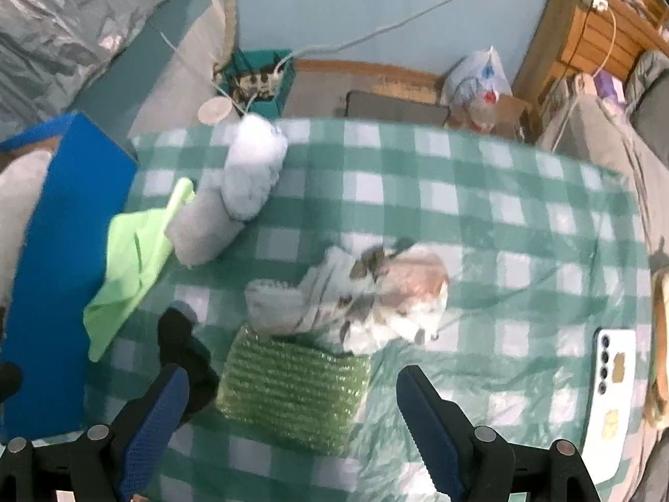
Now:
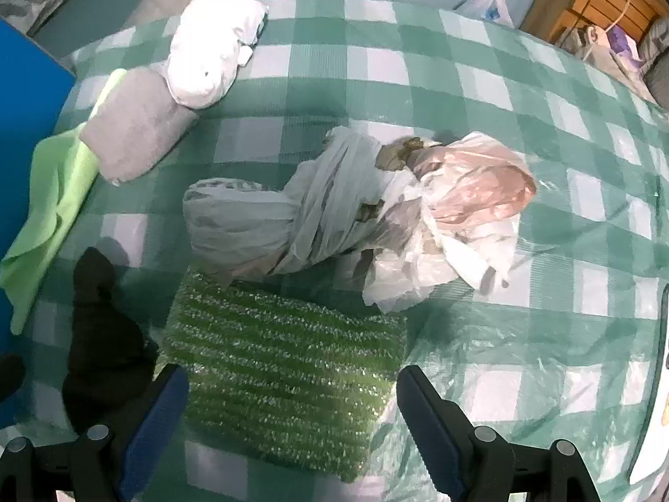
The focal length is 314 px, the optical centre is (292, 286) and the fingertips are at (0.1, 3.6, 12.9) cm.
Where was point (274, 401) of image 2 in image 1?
[290, 405]
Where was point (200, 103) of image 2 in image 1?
[246, 218]
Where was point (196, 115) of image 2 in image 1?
[243, 225]
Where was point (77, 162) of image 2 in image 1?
[157, 246]
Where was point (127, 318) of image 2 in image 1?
[200, 355]
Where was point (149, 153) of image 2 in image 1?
[214, 249]
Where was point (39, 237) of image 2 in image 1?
[124, 293]
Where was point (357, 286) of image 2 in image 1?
[341, 339]
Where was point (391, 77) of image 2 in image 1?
[372, 197]
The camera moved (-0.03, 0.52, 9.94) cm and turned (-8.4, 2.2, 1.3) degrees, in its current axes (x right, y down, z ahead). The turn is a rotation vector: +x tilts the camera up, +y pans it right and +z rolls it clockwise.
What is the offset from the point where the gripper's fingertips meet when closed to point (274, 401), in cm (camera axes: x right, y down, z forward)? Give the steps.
In image 1: (290, 405)
Lens distortion: too large to triangulate
Depth by eye ≈ 12.5 cm
Right of the camera ≈ -0.8 cm
Down from the camera ≈ 4.8 cm
Offset = (right, down, depth) - fingertips = (-0.8, 4.8, 12.5) - (0.1, 3.6, 12.9) = (-0.9, 1.2, -0.4) cm
Between the fingers? maybe
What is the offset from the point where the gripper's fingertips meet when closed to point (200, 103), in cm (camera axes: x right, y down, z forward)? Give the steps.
In image 1: (246, 218)
Lens distortion: too large to triangulate
Depth by eye ≈ 14.0 cm
Right of the camera ≈ -4.9 cm
Down from the camera ≈ -9.7 cm
Offset = (right, down, depth) - fingertips = (-4.9, -9.7, 14.0) - (0.1, 3.6, 12.9) = (-5.0, -13.3, 1.1) cm
Between the fingers? no
